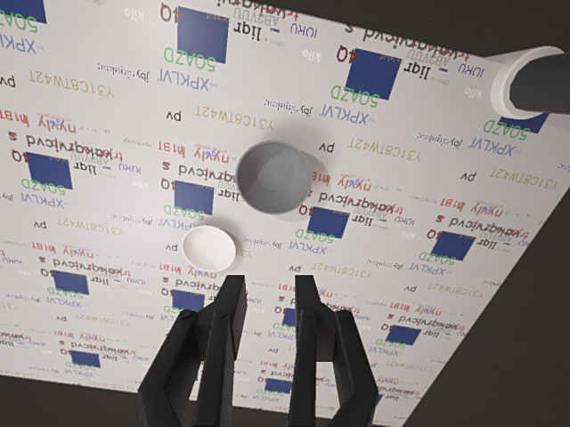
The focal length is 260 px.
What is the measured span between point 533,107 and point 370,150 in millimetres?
204

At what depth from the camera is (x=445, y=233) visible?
1.554 feet

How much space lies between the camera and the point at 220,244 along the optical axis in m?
0.49

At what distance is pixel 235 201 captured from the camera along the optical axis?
0.45m

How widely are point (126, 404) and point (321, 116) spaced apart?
2.50m

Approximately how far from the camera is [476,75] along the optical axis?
36.6cm

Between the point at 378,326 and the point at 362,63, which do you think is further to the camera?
the point at 378,326

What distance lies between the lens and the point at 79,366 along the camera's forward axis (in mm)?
648

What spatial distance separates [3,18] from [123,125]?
0.19 meters

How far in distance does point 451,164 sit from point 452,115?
0.08 metres

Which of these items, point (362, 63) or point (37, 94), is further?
point (37, 94)

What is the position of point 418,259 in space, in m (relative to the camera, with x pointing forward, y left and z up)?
(0.498, -0.257, -0.089)

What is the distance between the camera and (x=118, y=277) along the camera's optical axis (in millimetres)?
527

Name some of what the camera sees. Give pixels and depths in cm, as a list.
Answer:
- bowl [273, 177]: 43.0 cm

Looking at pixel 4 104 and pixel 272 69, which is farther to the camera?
pixel 4 104

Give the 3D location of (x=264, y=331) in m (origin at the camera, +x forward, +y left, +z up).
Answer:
(0.586, 0.046, -0.268)

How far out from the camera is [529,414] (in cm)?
189.0

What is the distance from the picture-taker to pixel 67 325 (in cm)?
58.7
